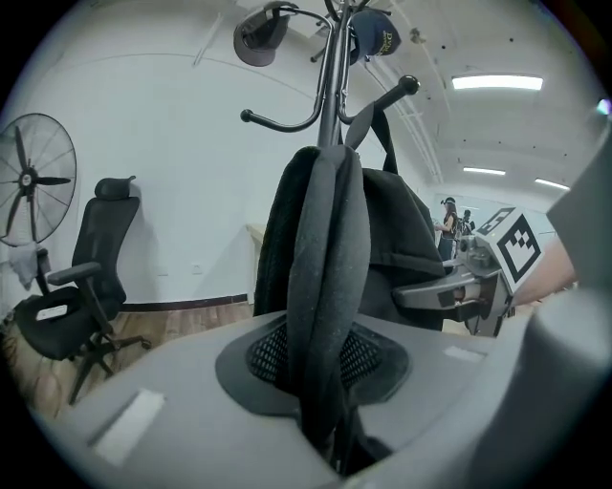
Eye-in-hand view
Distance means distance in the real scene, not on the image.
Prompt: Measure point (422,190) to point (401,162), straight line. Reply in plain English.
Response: It's about 1.96 metres.

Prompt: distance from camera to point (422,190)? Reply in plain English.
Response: Looks like 3.60 metres.

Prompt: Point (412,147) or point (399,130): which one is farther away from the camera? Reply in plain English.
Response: Probably point (412,147).

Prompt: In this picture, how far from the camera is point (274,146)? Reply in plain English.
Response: I'd estimate 1.09 metres.

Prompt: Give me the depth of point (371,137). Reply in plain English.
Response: Around 1.77 metres.

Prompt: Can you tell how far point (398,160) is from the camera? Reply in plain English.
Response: 2.36 metres, roughly.

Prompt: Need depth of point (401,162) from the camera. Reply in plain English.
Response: Looks like 2.45 metres.

